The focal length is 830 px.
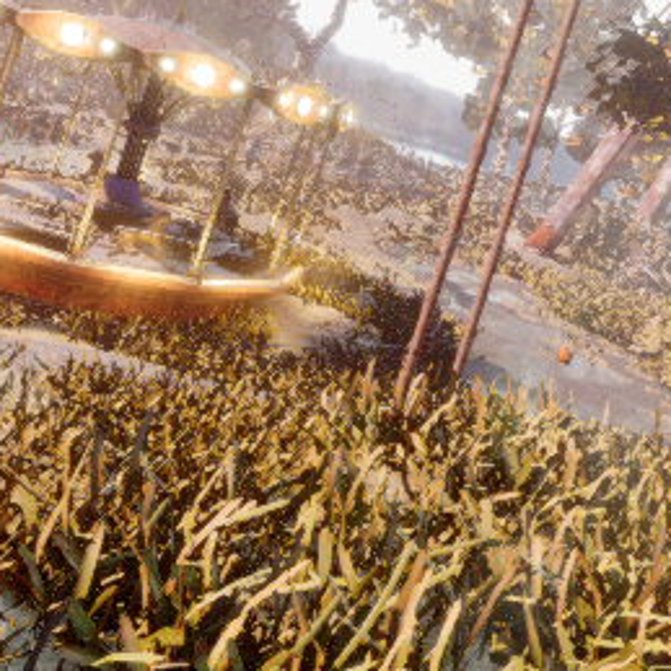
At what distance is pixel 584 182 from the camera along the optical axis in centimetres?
4605

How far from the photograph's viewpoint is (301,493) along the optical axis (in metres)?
8.14

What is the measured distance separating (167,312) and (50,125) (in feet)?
82.0

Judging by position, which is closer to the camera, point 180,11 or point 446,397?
point 446,397

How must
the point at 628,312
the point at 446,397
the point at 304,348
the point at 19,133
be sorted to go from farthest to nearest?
the point at 19,133 > the point at 628,312 > the point at 304,348 > the point at 446,397

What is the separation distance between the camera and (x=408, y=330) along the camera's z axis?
18.9 m

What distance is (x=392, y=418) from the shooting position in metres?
10.9

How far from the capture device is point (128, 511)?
742 centimetres

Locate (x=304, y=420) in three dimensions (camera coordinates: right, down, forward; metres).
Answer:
(-0.26, 0.91, 10.80)

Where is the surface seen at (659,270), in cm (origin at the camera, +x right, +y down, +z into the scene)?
(1769, -338, 4327)

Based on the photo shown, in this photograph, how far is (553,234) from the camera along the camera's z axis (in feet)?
156

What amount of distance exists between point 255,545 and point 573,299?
29.5 metres

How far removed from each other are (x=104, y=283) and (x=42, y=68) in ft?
181

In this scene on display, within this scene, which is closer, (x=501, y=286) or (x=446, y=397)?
(x=446, y=397)

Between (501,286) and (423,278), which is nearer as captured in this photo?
(423,278)

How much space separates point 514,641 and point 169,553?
8.96ft

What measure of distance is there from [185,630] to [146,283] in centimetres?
947

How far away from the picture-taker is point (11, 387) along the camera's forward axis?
32.7ft

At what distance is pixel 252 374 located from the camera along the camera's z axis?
1478 centimetres

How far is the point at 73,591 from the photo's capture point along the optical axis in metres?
6.68

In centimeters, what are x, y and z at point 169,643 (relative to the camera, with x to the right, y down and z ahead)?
(-90, 177, 599)

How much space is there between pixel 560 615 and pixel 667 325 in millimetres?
25687

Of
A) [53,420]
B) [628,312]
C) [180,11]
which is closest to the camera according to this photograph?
[53,420]
